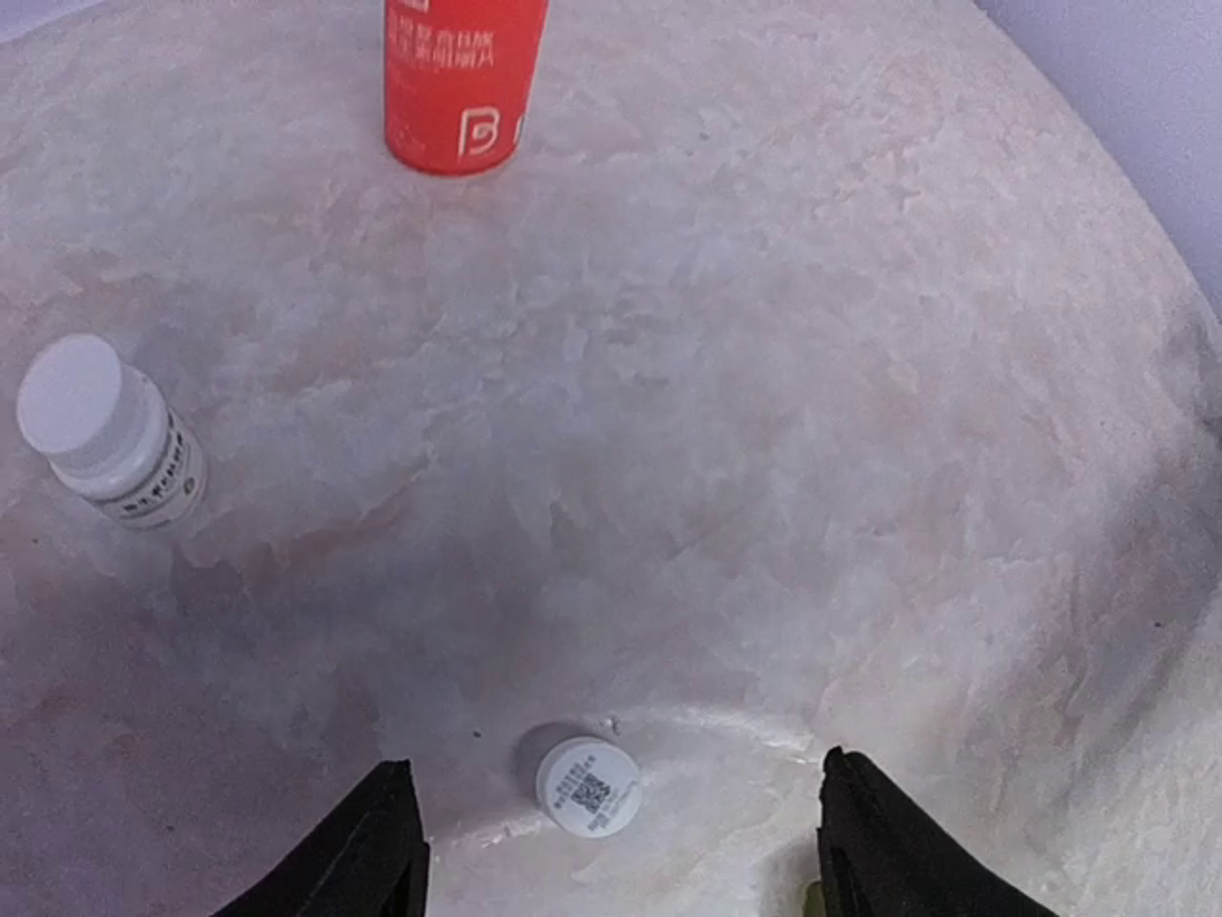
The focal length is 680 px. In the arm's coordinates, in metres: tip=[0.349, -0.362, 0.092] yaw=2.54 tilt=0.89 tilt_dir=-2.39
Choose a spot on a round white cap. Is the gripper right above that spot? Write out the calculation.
Round white cap: pixel (587, 784)
Spot straight below the gripper: (551, 772)
Gap right in the image ≈ 0.009 m
Gap up in the image ≈ -0.002 m
Image right, in the arm's axes = (cos(yaw), sin(yaw)) = (cos(2.54), sin(2.54)) = (-0.824, 0.566)
Image up, in the arm's axes = (-sin(yaw), cos(yaw)) = (-0.566, -0.824)
Move = gap right × image right + gap up × image up = 0.009 × (-0.824, 0.566) + (-0.002) × (-0.566, -0.824) = (-0.006, 0.007) m
Target = tip + move = (0.349, -0.362) + (-0.006, 0.007) = (0.343, -0.355) m
Distance to move = √((-0.006)² + 0.007²) = 0.009 m
Lined up (within 0.02 m)? 0.009 < 0.02, so yes
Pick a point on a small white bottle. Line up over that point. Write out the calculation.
Small white bottle: pixel (90, 411)
Spot straight below the gripper: (551, 772)
Gap right in the image ≈ -0.108 m
Gap up in the image ≈ 0.065 m
Image right, in the arm's axes = (cos(yaw), sin(yaw)) = (cos(2.54), sin(2.54)) = (-0.824, 0.566)
Image up, in the arm's axes = (-sin(yaw), cos(yaw)) = (-0.566, -0.824)
Move = gap right × image right + gap up × image up = -0.108 × (-0.824, 0.566) + 0.065 × (-0.566, -0.824) = (0.052, -0.115) m
Target = tip + move = (0.349, -0.362) + (0.052, -0.115) = (0.401, -0.477) m
Distance to move = √(0.052² + (-0.115)²) = 0.126 m
Lined up before moving (within 0.02 m)? 0.126 ≥ 0.02, so no
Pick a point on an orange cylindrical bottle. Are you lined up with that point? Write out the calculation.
Orange cylindrical bottle: pixel (461, 56)
Spot straight below the gripper: (551, 772)
Gap right in the image ≈ -0.041 m
Gap up in the image ≈ 0.192 m
Image right, in the arm's axes = (cos(yaw), sin(yaw)) = (cos(2.54), sin(2.54)) = (-0.824, 0.566)
Image up, in the arm's axes = (-sin(yaw), cos(yaw)) = (-0.566, -0.824)
Move = gap right × image right + gap up × image up = -0.041 × (-0.824, 0.566) + 0.192 × (-0.566, -0.824) = (-0.075, -0.181) m
Target = tip + move = (0.349, -0.362) + (-0.075, -0.181) = (0.274, -0.543) m
Distance to move = √((-0.075)² + (-0.181)²) = 0.196 m
Lined up (within 0.02 m)? 0.196 ≥ 0.02, so no
